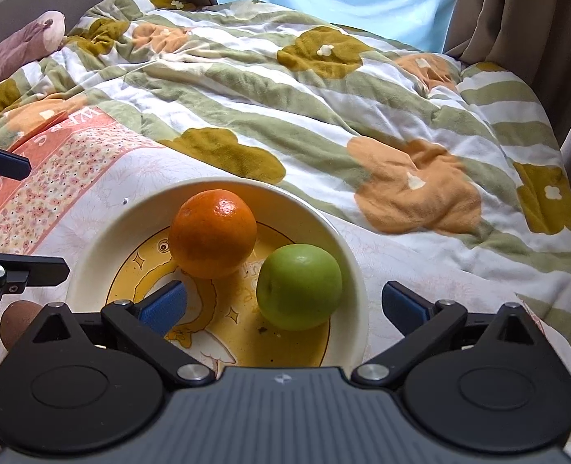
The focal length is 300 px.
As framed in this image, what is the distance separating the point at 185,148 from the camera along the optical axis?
0.571 metres

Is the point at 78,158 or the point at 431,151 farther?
the point at 431,151

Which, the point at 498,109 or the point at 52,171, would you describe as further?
the point at 498,109

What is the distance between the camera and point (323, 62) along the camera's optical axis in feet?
2.295

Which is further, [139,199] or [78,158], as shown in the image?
[78,158]

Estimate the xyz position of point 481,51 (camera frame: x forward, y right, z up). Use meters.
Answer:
(0.722, 0.658, 0.583)

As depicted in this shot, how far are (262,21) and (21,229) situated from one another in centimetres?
99.2

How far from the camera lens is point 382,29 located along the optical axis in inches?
41.14

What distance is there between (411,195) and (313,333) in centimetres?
38.3

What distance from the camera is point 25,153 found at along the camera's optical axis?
288 millimetres

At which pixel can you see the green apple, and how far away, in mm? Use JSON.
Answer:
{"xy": [298, 286], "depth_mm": 166}

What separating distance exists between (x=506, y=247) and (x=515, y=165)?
0.273m

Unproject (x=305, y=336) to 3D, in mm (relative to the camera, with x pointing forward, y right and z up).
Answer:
(192, 13, -69)

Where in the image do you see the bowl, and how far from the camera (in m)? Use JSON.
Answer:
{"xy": [353, 270], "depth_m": 0.189}

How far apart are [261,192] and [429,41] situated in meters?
1.249

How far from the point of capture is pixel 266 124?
0.587 m

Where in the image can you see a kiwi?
(18,320)

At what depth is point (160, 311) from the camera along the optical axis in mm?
105

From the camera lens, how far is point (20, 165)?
0.153 m

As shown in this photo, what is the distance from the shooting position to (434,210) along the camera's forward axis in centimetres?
48.0
